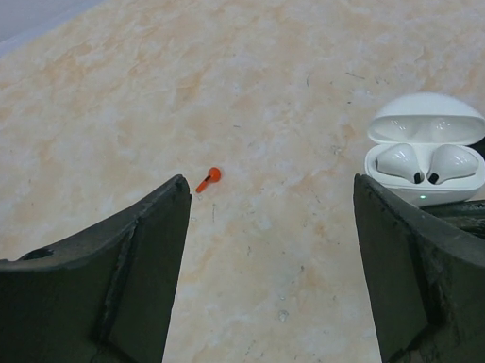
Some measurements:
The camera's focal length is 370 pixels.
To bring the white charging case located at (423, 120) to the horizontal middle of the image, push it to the left.
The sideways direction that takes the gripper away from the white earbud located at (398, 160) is left.
